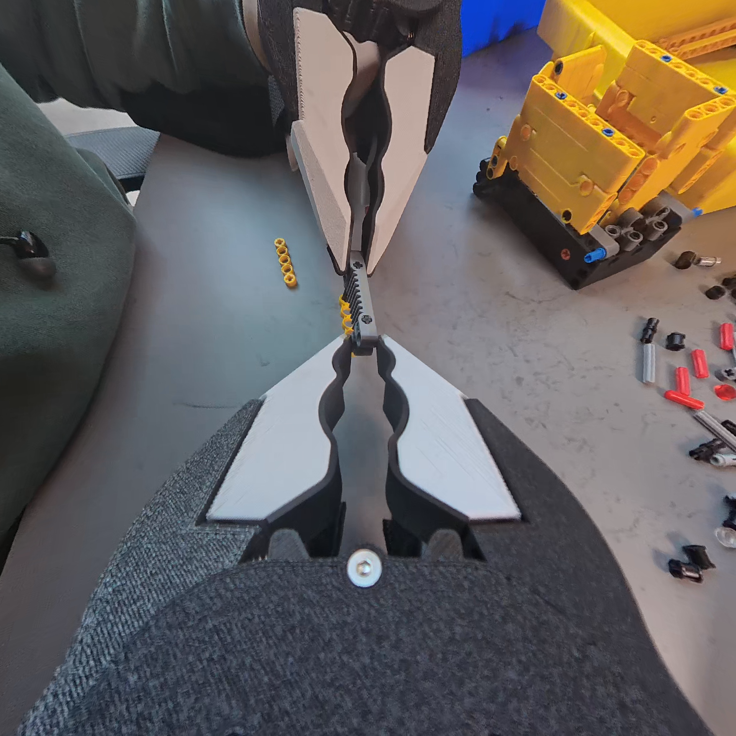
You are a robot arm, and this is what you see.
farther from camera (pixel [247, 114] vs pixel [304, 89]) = pixel [247, 114]
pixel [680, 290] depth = 187 mm
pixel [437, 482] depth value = 70 mm
